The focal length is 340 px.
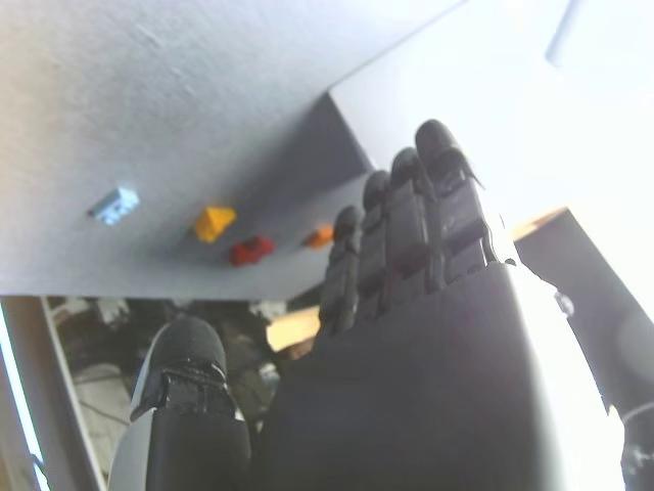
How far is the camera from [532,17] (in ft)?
1.059

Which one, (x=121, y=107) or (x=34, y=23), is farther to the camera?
(x=121, y=107)

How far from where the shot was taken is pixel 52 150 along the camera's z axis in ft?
0.668

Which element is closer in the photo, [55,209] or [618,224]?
[55,209]

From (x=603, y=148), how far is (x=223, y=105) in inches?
10.29

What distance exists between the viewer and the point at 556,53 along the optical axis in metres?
0.385

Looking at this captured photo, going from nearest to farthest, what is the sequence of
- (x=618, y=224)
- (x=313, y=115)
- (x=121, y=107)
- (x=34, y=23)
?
(x=34, y=23)
(x=121, y=107)
(x=313, y=115)
(x=618, y=224)

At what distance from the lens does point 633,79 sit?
0.347m

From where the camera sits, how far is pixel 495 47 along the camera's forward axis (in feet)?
0.810

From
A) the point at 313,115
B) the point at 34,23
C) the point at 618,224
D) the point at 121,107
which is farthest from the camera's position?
the point at 618,224

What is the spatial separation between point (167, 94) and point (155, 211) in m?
0.131

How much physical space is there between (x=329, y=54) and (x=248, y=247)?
280 mm

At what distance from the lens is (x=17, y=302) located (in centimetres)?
50.6

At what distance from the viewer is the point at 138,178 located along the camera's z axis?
0.260 meters

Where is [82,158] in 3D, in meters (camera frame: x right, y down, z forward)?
(-0.176, -0.068, 0.219)

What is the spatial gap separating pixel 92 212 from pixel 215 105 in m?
0.136

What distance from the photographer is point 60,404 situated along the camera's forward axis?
488 millimetres

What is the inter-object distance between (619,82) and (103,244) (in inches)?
21.90

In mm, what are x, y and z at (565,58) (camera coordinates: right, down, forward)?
(248, -233, 382)

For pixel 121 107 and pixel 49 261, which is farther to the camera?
pixel 49 261

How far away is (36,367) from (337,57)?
59.4 centimetres

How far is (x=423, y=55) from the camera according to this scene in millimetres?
258

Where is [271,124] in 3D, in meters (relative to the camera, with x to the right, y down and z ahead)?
(-0.064, -0.112, 0.277)
